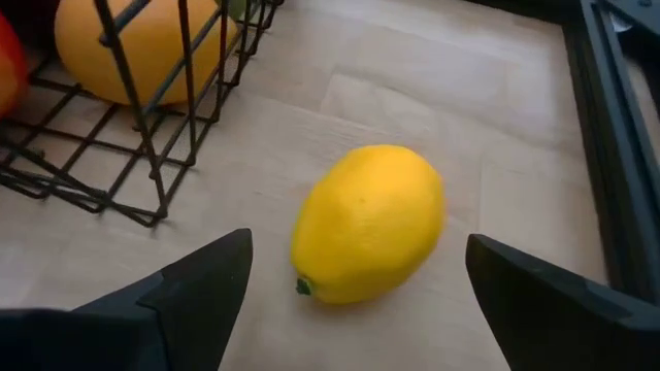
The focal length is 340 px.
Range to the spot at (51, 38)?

0.192m.

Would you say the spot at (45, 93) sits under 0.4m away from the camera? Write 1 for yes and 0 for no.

1

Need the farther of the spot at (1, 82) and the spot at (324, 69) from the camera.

The spot at (324, 69).

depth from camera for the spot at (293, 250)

0.116m.

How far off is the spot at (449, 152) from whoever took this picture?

0.183m.

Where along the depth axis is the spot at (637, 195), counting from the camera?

0.159m.

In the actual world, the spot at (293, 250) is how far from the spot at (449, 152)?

0.110m.

